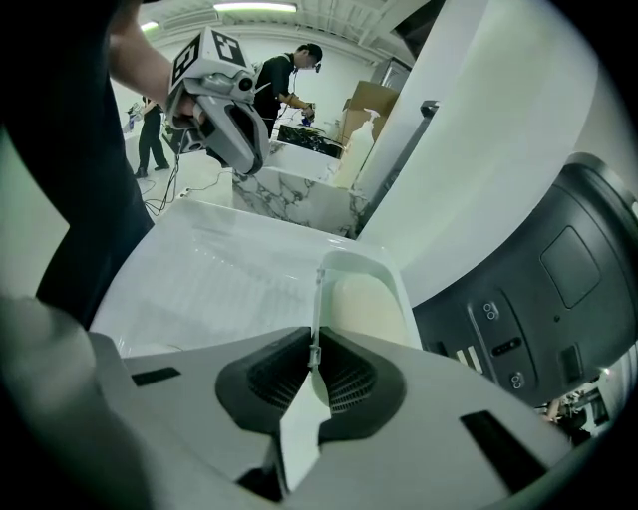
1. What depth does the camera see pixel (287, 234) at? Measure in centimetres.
Its depth is about 27.6 cm.
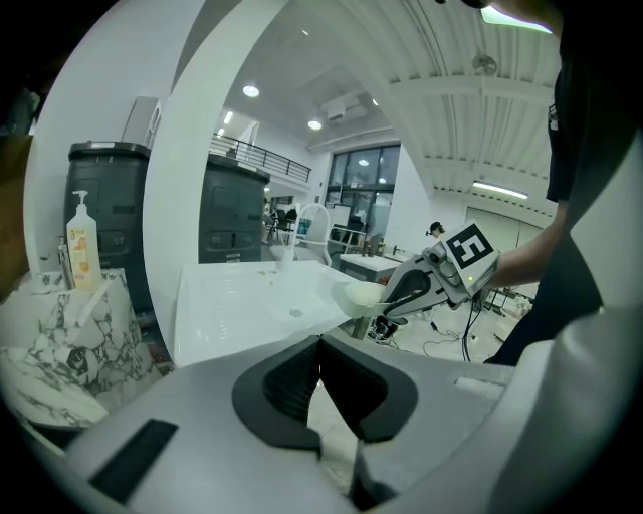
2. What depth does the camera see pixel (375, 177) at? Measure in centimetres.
Its depth is about 547.6 cm.
